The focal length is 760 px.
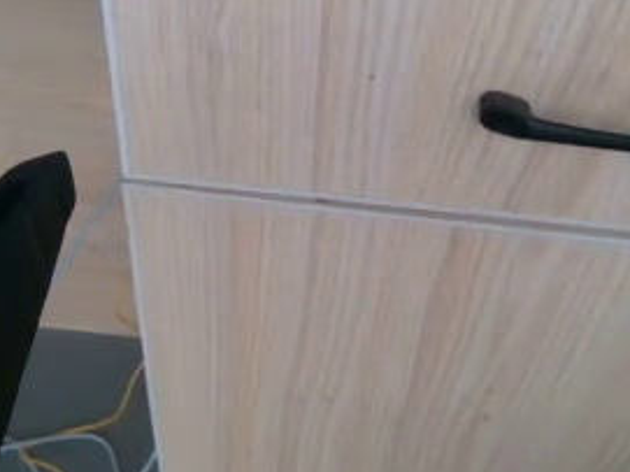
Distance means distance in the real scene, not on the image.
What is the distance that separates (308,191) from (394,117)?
0.064 metres

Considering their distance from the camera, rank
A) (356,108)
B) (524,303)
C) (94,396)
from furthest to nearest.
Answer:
1. (94,396)
2. (524,303)
3. (356,108)

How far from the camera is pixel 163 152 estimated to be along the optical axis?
387 mm

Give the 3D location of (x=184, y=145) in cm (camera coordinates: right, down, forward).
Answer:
(-6.5, -4.5, 38.3)

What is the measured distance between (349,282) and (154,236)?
0.369 feet

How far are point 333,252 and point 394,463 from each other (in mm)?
221

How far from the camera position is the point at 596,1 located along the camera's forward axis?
31.0 centimetres

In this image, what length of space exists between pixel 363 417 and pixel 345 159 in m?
0.224

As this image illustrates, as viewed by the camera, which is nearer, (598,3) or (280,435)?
(598,3)

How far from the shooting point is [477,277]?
0.426 m

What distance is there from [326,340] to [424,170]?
5.76 inches

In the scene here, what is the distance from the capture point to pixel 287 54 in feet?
1.120

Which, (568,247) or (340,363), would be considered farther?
(340,363)

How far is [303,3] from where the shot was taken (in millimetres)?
324

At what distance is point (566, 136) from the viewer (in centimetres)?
33.7

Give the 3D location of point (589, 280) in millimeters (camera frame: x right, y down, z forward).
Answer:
(148, 24, 418)

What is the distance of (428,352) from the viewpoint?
1.560 ft

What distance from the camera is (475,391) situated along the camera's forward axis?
19.66 inches

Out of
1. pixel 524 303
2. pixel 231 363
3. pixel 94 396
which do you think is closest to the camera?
pixel 524 303

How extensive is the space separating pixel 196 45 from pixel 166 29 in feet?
0.049

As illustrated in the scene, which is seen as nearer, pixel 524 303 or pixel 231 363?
pixel 524 303

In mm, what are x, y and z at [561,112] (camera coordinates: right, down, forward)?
(112, -56, 350)

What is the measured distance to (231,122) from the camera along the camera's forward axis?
14.58 inches
